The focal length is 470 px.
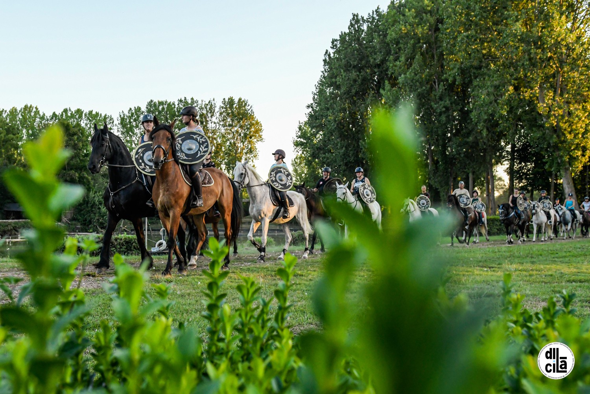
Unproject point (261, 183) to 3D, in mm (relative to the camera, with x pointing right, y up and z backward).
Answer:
(-956, 402, -13617)

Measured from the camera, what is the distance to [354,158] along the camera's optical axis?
37656 mm

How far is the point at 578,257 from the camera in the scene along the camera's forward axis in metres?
13.0

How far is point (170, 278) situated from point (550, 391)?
8.75 m

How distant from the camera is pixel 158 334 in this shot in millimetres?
681

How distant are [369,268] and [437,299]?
5 cm

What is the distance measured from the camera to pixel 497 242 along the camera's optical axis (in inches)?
858

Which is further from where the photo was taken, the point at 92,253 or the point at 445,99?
the point at 445,99

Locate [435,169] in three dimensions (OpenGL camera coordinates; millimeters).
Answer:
(10464, 2063, -35219)

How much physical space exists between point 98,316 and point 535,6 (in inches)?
1143

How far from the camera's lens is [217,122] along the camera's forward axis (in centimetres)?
5372

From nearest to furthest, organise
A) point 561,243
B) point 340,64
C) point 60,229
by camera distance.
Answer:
point 60,229 → point 561,243 → point 340,64

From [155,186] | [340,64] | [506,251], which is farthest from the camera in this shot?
[340,64]

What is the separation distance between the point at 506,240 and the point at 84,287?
20.2 meters

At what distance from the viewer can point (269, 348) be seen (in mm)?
1365

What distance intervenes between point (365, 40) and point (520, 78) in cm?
1425

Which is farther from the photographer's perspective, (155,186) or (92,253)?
(92,253)

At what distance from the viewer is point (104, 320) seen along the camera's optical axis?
126 cm

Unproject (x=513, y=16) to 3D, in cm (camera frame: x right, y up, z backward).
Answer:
(1247, 1028, -2697)

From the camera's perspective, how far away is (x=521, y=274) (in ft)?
30.7

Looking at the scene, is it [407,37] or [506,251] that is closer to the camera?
[506,251]

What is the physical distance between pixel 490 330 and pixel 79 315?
552 millimetres

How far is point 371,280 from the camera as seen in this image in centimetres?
32
